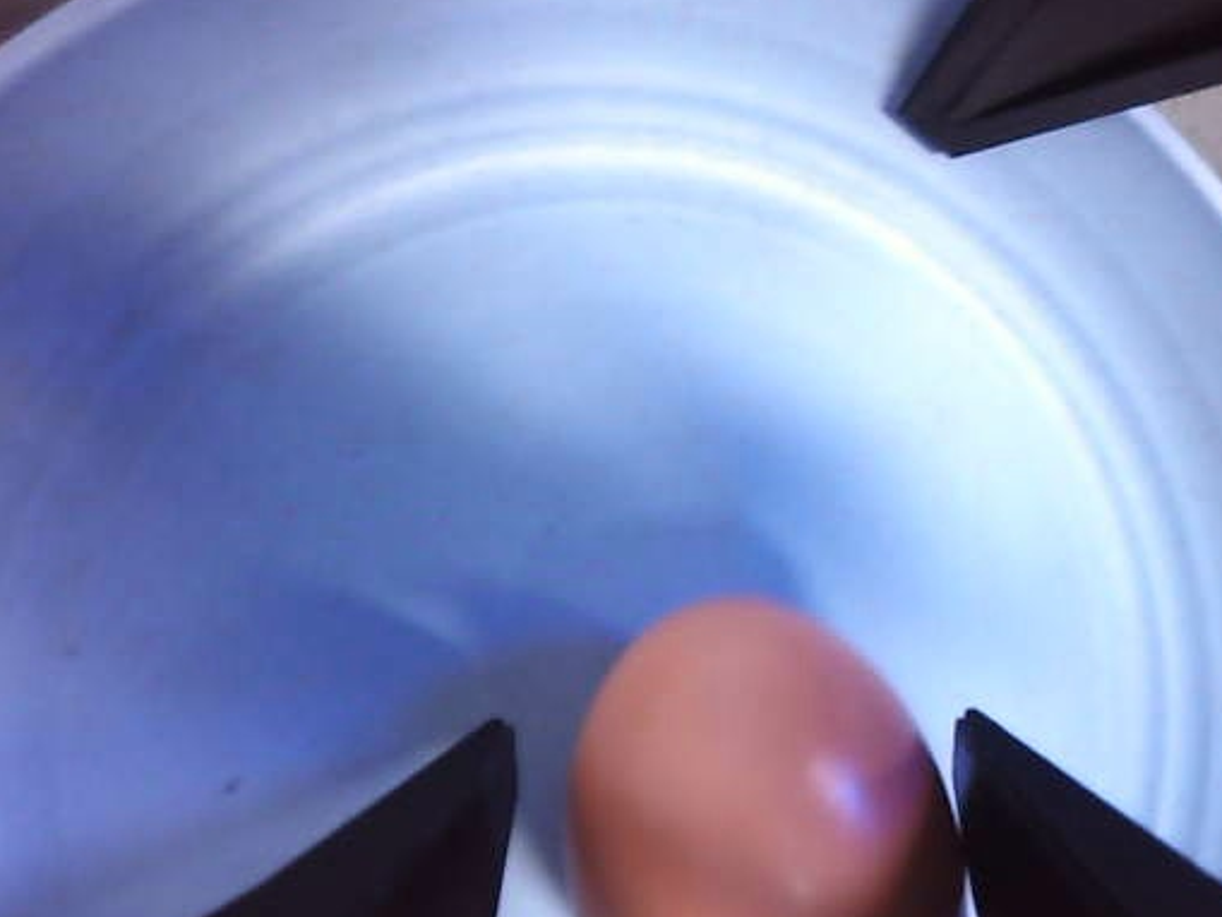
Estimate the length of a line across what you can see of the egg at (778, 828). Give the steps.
True span ≈ 4.2 cm
Edge pixels: (570, 828), (954, 828)
Span in the image = 954 - 570 = 384 px
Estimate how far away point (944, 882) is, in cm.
11.3
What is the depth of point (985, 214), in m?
0.169
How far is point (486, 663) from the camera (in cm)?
16.1
